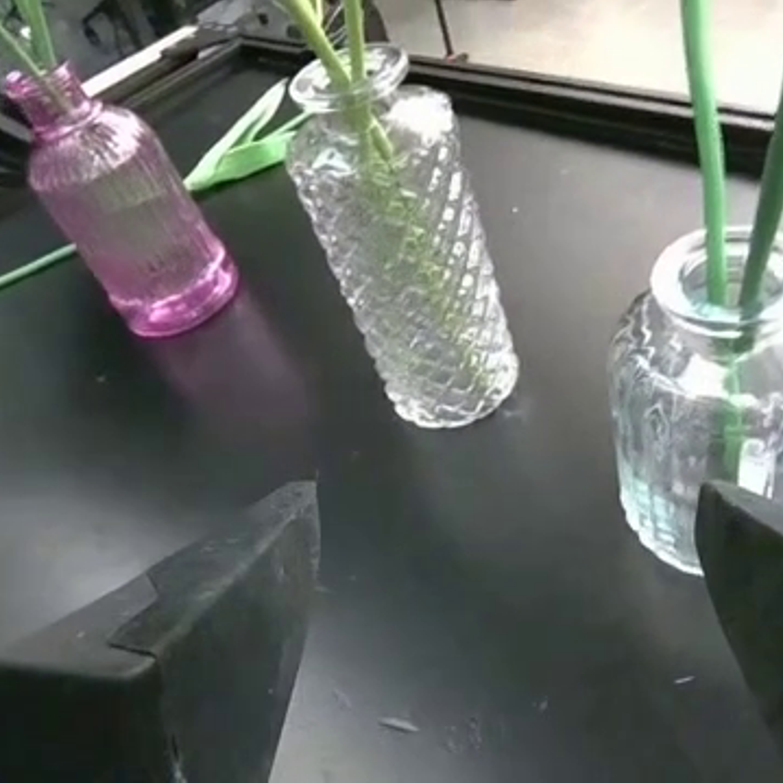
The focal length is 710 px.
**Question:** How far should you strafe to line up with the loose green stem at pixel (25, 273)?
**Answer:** 283 millimetres to the left.

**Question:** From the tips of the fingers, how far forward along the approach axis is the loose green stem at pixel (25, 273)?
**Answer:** Roughly 344 millimetres.

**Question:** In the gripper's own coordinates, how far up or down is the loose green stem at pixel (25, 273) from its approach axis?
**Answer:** 31 millimetres down.

